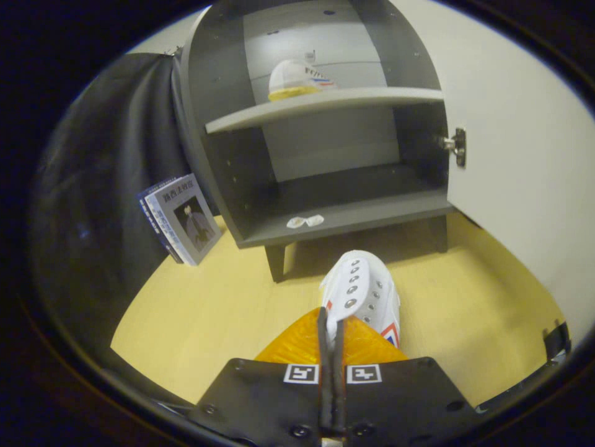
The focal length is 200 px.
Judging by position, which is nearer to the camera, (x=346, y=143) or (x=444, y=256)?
(x=444, y=256)

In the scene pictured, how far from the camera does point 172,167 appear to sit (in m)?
0.666

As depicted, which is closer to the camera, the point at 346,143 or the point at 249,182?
the point at 249,182

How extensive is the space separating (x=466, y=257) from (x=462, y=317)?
14.6cm

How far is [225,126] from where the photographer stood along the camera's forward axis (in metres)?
0.232

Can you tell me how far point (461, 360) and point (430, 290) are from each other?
0.144 meters

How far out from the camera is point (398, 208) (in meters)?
0.269

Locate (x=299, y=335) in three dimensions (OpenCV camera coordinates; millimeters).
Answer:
(-2, 73, 101)

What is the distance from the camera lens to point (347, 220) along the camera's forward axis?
275 mm

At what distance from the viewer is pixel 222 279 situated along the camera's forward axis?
427 millimetres

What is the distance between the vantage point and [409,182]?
13.78 inches

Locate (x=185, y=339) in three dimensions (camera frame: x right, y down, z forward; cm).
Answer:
(-22.9, 24.2, 28.1)

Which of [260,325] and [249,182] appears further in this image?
[249,182]

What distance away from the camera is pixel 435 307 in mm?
217

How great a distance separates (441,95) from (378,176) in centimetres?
26.7

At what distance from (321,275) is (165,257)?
0.589 m

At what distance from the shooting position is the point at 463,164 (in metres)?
0.188
